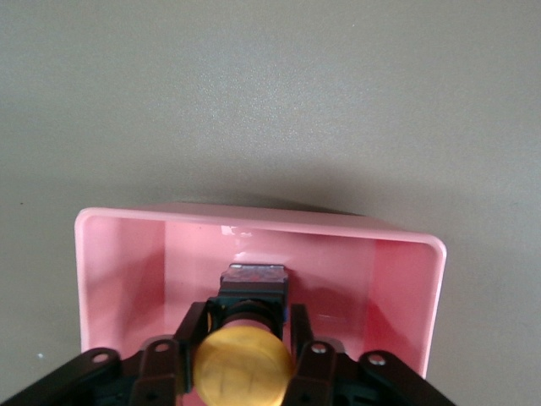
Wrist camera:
Along the tool axis, the pink box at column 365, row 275 sits beyond the tool tip by 35 mm.
To point straight at the pink box, the robot's hand shifts in its camera picture up.
From the lens, the yellow cap is about 125 mm away.
The arm's lateral step to align the jaws with the yellow cap is 1 mm left.
Measured sideways from the fingers, the position of the pink box is 67 mm right.
